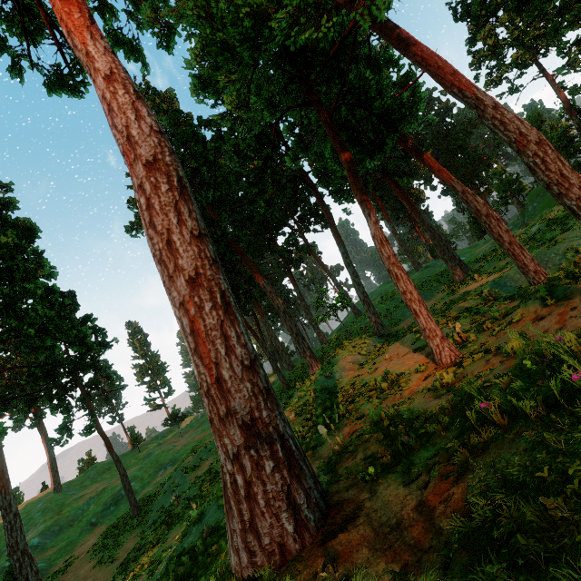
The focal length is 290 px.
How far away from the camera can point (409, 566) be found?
2689 millimetres

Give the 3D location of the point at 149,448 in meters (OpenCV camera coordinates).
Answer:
(-23.43, 26.29, 48.22)

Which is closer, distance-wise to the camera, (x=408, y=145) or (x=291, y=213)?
(x=408, y=145)

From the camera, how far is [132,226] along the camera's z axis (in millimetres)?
31016

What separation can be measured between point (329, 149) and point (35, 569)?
966 inches

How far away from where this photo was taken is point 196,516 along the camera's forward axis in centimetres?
1042

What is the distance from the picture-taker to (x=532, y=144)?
23.1ft

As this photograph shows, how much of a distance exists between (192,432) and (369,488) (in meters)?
53.0

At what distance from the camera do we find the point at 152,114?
6.07 metres

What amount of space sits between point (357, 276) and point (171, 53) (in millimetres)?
18285

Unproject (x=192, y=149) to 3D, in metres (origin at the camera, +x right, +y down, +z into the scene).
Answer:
(-12.02, -17.39, 35.78)

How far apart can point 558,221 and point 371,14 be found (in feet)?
75.2

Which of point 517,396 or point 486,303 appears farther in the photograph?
point 486,303

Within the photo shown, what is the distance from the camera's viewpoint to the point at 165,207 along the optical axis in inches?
208

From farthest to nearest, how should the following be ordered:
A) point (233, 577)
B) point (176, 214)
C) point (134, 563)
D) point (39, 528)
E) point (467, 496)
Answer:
1. point (39, 528)
2. point (134, 563)
3. point (176, 214)
4. point (233, 577)
5. point (467, 496)

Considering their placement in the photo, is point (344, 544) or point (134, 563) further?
point (134, 563)

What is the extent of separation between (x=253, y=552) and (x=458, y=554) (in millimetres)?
2444

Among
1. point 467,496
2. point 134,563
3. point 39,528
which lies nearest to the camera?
point 467,496

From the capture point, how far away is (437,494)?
3314 millimetres

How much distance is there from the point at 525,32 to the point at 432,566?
4916 centimetres

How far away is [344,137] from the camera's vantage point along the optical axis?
1288 cm

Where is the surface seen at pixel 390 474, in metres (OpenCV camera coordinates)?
(1.43, 2.62, 4.13)

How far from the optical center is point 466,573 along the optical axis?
2205 mm
